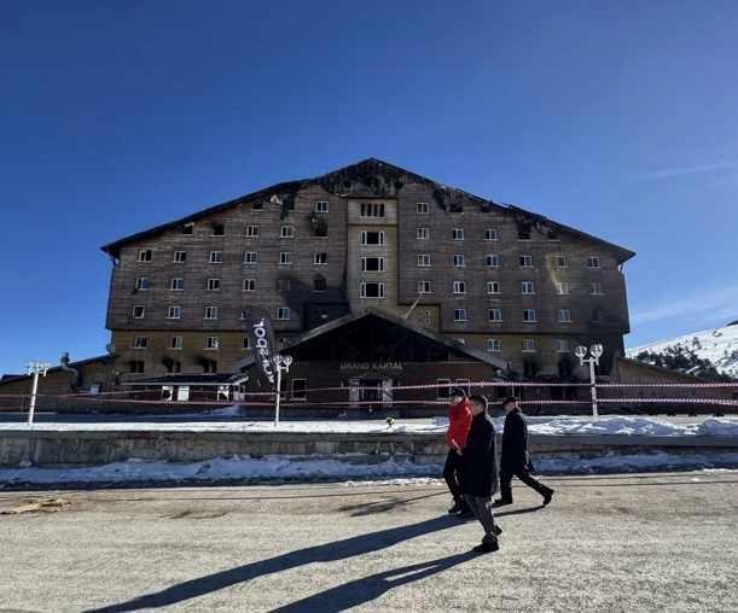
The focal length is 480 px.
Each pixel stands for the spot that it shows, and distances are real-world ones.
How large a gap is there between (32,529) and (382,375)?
60.9 ft

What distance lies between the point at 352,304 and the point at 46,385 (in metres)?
26.4

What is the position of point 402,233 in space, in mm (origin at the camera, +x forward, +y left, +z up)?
(43406, -3030, 6548)

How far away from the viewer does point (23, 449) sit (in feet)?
40.8

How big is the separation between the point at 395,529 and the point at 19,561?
4.30 metres

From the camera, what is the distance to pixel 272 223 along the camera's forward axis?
4347cm

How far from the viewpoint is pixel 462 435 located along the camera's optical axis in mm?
7141

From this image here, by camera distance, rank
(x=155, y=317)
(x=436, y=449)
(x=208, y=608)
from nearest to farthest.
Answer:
(x=208, y=608) < (x=436, y=449) < (x=155, y=317)

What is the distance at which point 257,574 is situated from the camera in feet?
15.5

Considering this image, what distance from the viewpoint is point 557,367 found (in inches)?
1631

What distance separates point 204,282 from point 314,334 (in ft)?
73.8

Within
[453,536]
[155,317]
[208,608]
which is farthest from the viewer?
[155,317]

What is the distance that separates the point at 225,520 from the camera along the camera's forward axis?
697cm

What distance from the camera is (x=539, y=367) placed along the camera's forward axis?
41.4 metres

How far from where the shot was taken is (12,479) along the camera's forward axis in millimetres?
11266

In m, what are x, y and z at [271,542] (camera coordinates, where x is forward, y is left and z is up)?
(5.80, 1.17, -2.83)

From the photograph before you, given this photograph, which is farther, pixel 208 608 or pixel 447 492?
pixel 447 492

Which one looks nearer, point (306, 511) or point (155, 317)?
point (306, 511)

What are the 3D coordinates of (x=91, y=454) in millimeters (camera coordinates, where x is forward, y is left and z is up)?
(12180, 6985, -3720)

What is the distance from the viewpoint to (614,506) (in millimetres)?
7070

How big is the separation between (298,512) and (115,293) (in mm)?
40527

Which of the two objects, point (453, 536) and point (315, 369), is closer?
point (453, 536)

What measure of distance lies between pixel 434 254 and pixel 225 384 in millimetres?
20901
